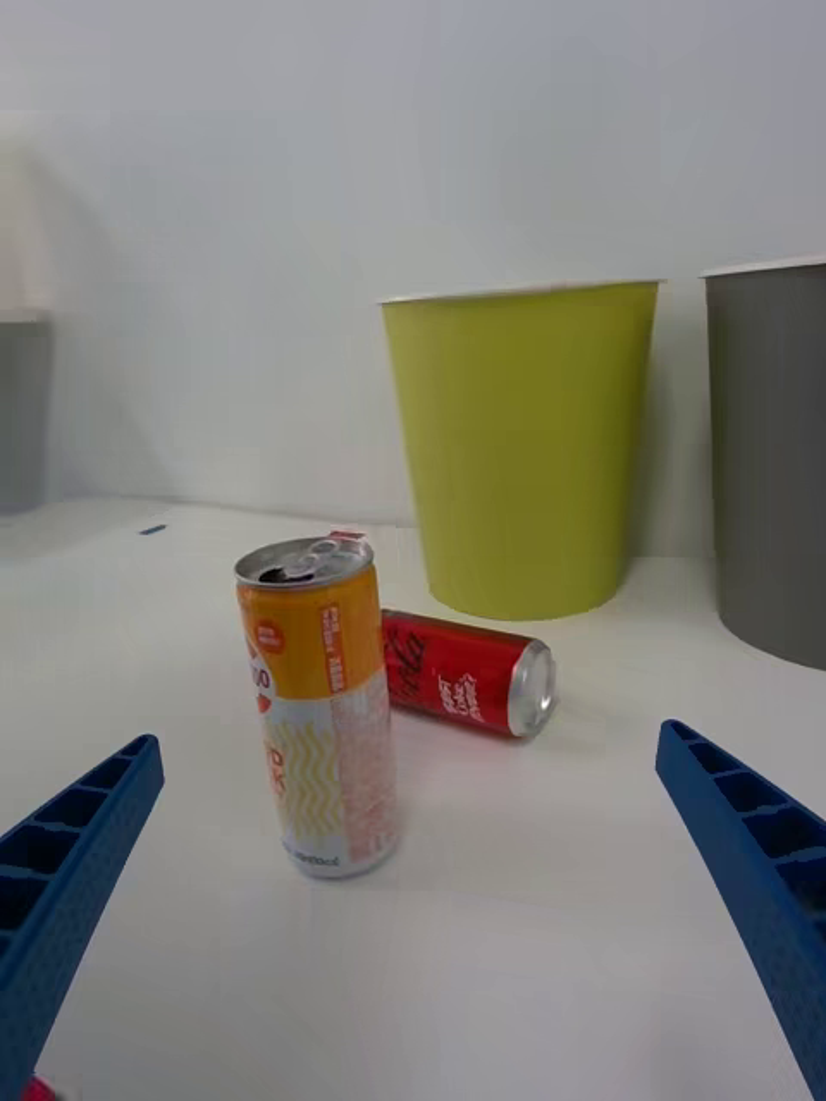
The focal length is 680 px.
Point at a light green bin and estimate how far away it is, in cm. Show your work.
Location: (518, 449)
Endpoints: (519, 292), (546, 618)
Apparent size = sqrt((546 - 519)**2 + (618 - 292)**2) = 327 px
True size ~ 22.5 cm
Depth = focal length * true size / apparent size = 680 * 22.5 / 327 = 46.8 cm
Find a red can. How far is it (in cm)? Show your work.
Location: (467, 671)
Endpoints: (455, 724), (475, 627)
Apparent size = sqrt((475 - 455)**2 + (724 - 627)**2) = 99 px
True size ~ 5.4 cm
Depth = focal length * true size / apparent size = 680 * 5.4 / 99 = 37.1 cm
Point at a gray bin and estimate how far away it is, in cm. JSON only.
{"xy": [768, 456], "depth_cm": 38.0}
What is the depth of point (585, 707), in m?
0.380
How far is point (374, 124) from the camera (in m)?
0.588
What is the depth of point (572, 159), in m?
0.523
